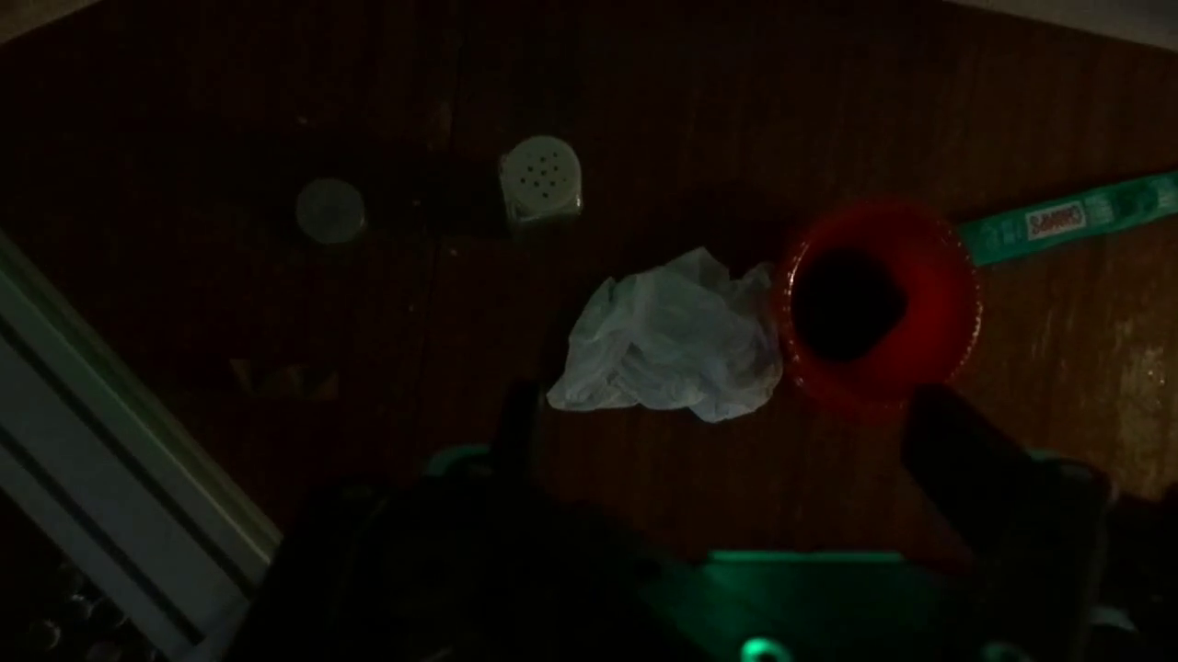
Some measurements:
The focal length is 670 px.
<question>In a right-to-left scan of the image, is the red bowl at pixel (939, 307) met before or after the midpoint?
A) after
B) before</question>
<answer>B</answer>
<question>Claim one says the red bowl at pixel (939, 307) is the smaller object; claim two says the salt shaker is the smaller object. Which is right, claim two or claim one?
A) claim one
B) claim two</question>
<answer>B</answer>
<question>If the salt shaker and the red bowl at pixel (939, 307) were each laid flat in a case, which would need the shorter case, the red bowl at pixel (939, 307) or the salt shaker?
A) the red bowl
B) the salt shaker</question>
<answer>B</answer>
